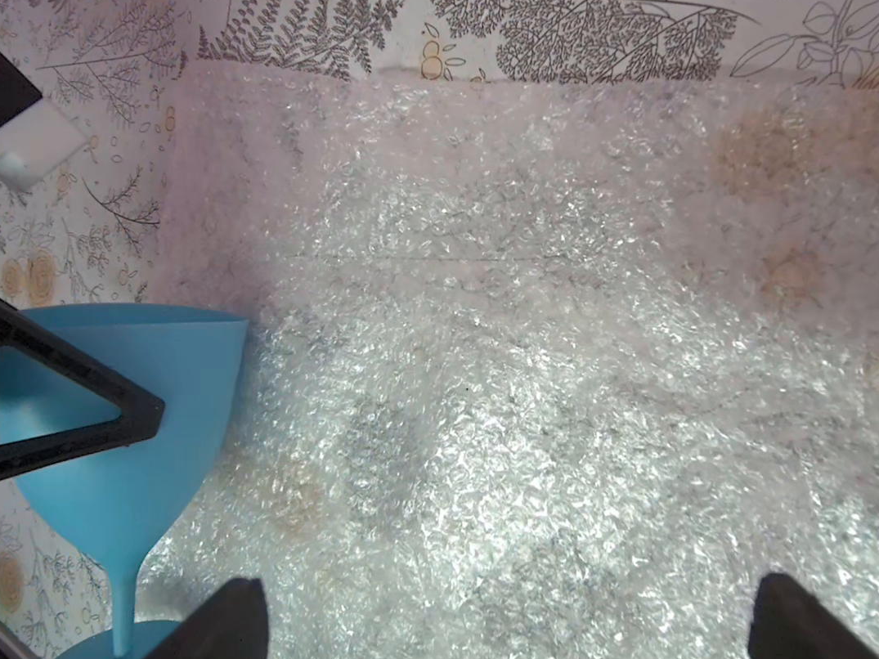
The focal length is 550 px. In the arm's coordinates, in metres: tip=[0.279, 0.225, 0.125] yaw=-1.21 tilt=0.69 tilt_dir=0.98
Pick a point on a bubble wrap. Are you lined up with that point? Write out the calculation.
Bubble wrap: at (653, 332)
Where the gripper would land if it went straight down: (648, 477)
Gap right in the picture ~ 0.003 m
Gap up in the picture ~ 0.048 m
Picture right, in the arm's axes = (cos(yaw), sin(yaw)) = (cos(-1.21), sin(-1.21)) = (0.353, -0.936)
Picture up, in the arm's axes = (-sin(yaw), cos(yaw)) = (0.936, 0.353)
Move = gap right * picture right + gap up * picture up = 0.003 * (0.353, -0.936) + 0.048 * (0.936, 0.353) = (0.046, 0.014) m
Goal = tip + move = (0.279, 0.225) + (0.046, 0.014) = (0.325, 0.239) m
Length of the move = sqrt(0.046**2 + 0.014**2) = 0.048 m
Lined up (within 0.02 m)? 0.048 >= 0.02, so no
